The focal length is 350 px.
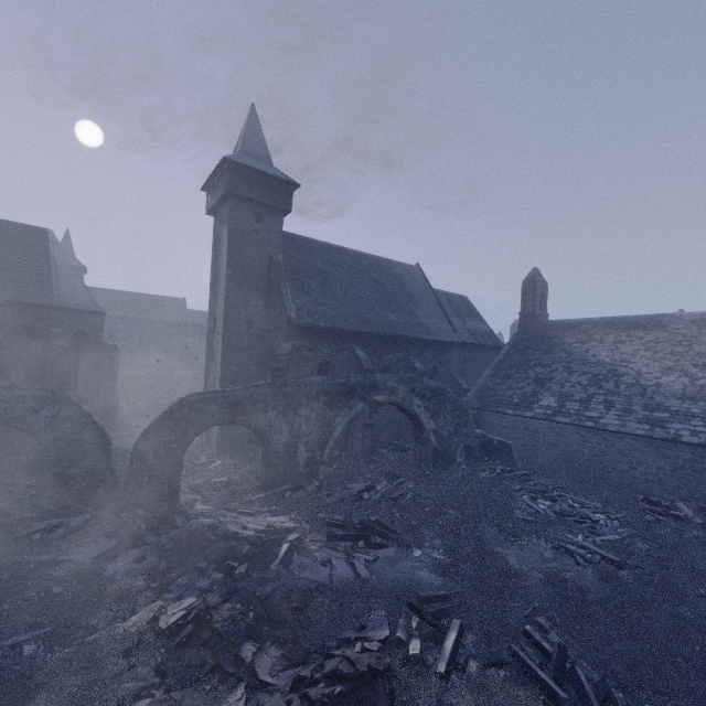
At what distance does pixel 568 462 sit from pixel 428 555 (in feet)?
40.2

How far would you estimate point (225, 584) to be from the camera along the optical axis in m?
7.61

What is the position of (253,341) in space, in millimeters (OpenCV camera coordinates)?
(-5426, -630, 19188)

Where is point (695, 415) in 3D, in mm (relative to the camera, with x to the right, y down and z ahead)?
(14729, 2680, 15180)

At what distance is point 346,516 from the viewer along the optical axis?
10.9m

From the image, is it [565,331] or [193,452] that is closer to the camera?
[193,452]

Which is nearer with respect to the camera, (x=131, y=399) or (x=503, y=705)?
(x=503, y=705)

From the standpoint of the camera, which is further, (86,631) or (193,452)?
(193,452)

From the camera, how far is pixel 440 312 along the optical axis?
2631 cm

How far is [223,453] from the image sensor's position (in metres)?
18.2

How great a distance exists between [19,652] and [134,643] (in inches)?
80.0

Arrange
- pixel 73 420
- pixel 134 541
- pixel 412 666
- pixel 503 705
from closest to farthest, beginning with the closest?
1. pixel 503 705
2. pixel 412 666
3. pixel 134 541
4. pixel 73 420

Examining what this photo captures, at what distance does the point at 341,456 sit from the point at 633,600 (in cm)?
976

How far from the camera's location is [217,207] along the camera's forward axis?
66.6 ft

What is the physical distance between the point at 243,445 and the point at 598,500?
1662 cm

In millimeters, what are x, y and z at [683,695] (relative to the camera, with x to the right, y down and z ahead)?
(5510, 5712, 5887)

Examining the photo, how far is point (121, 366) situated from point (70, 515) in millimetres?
26475

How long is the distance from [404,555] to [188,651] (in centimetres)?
584

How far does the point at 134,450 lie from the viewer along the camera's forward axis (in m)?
11.0

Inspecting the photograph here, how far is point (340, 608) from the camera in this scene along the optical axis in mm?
7090

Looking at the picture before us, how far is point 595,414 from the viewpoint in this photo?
17.8 m

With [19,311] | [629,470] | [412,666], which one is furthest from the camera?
[19,311]

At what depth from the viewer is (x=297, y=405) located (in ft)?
45.1
